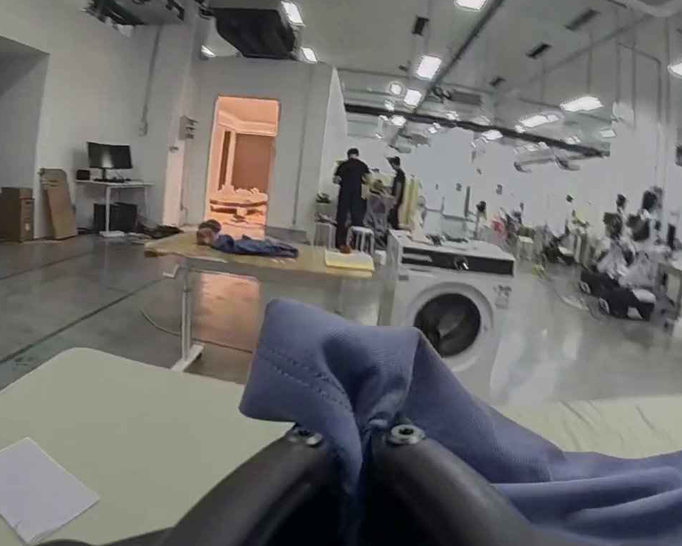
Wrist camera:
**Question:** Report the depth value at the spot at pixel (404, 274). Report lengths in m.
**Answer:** 1.90 meters.

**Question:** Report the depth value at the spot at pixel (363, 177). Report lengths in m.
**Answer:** 5.86 meters.

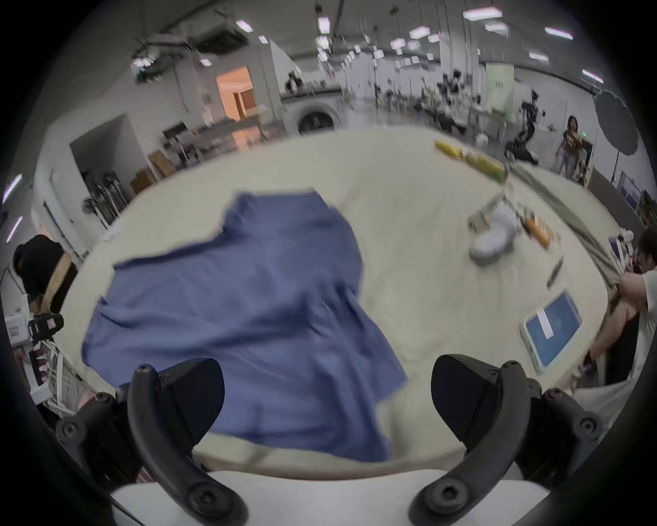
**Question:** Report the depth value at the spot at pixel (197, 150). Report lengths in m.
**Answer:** 1.55 meters.

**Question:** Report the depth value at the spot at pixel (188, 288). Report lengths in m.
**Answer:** 0.28 meters.

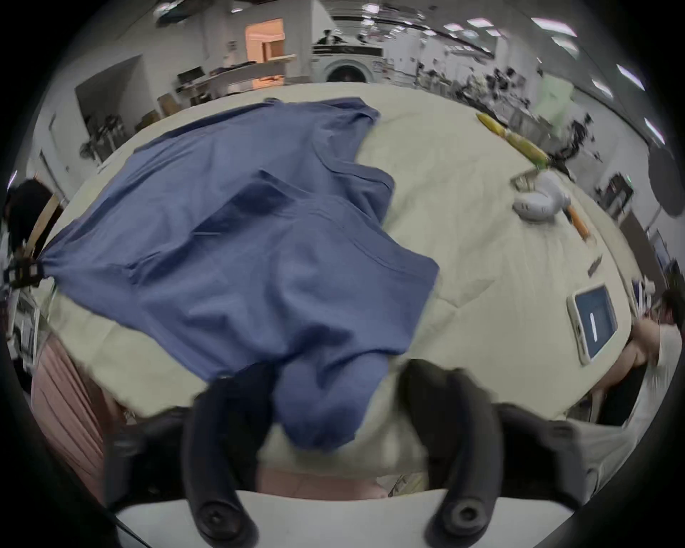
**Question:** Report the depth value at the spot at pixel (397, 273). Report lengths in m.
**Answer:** 0.10 meters.

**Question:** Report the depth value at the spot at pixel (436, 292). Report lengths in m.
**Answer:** 0.12 meters.

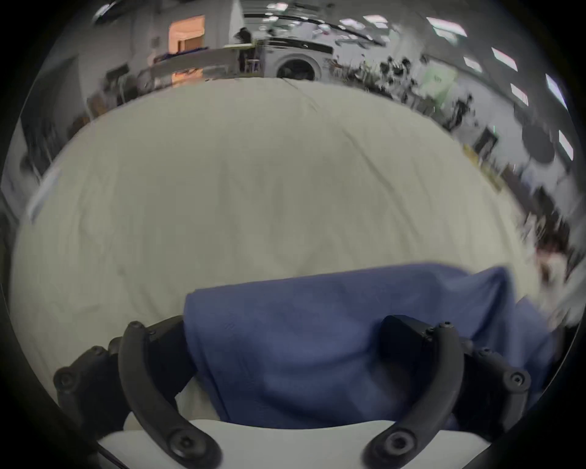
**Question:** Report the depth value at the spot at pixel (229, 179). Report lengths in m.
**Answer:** 0.12 meters.

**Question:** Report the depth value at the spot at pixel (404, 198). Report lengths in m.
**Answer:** 0.15 meters.

